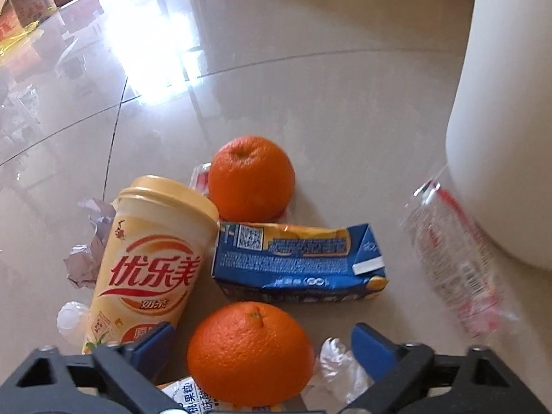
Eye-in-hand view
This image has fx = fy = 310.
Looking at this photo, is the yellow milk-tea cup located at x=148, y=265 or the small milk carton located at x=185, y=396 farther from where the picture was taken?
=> The yellow milk-tea cup is the more distant one.
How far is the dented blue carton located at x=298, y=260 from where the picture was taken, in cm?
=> Somewhere near 20.2 centimeters.
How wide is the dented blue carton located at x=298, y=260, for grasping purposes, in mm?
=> Roughly 52 millimeters.
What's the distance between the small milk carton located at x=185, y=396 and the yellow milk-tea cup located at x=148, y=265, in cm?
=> The distance is about 8.0 centimeters.
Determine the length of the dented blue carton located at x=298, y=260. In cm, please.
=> I make the dented blue carton located at x=298, y=260 about 11.3 centimeters.
